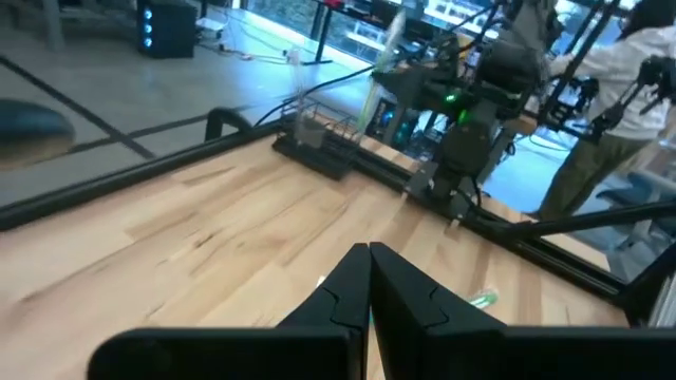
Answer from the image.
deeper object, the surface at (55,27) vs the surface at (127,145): The surface at (55,27).
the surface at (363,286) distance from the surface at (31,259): 0.42 metres.
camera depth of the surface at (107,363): 0.04 metres.
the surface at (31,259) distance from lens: 0.34 metres.
